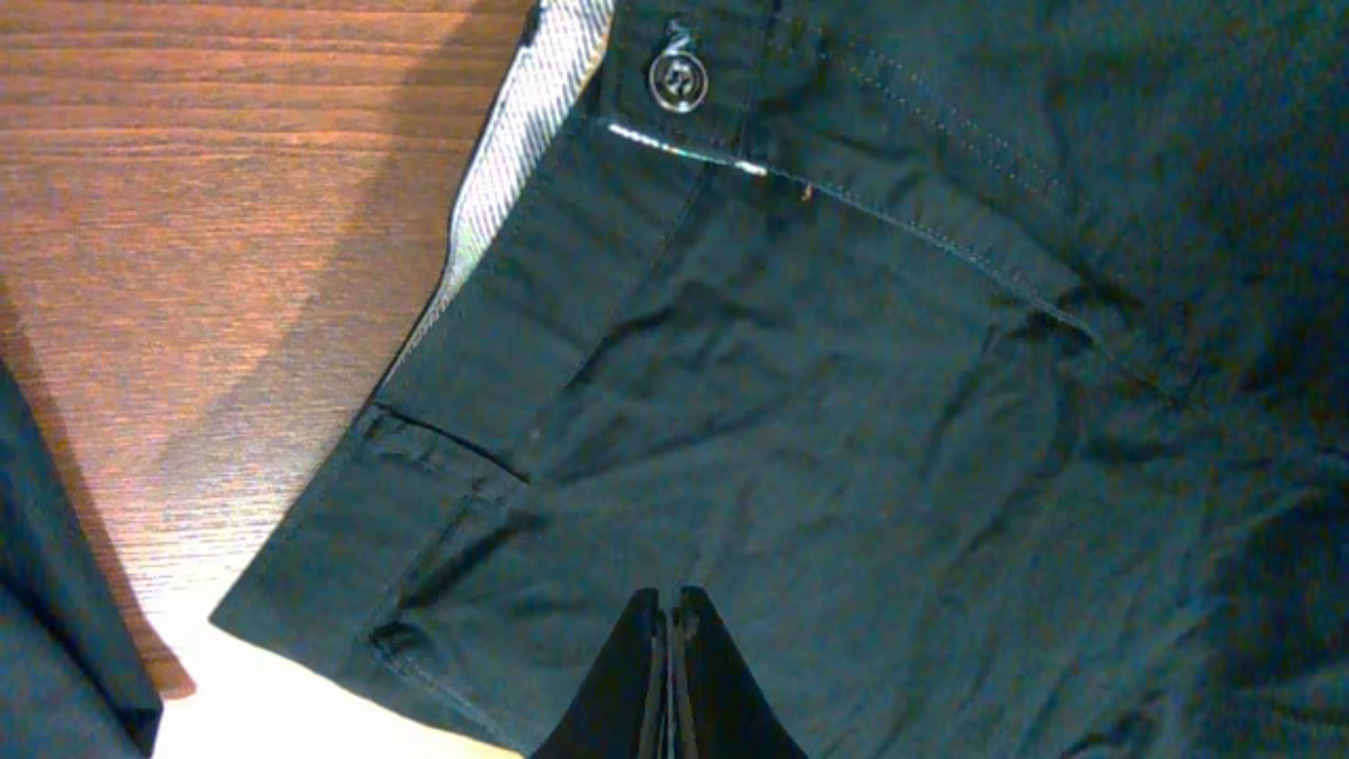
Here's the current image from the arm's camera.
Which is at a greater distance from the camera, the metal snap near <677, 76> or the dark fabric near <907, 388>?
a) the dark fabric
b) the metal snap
a

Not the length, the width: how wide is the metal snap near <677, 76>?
1.5 cm

